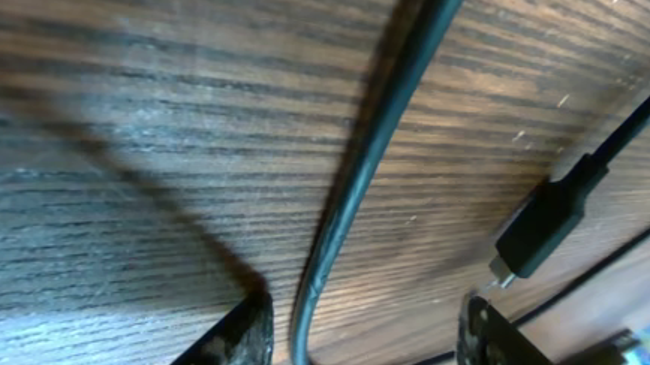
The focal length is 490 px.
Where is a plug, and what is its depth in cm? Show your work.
Location: (550, 216)
Edge pixels: (526, 202), (565, 236)
Span in pixels = √((565 - 526)² + (236 - 202)²) = 52 px
Real span ≈ 1.2 cm
Distance = focal length · real span / span in pixels = 490 · 1.2 / 52 = 11.3 cm
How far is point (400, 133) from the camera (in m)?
0.078
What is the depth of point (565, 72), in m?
0.088
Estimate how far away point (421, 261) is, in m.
0.119
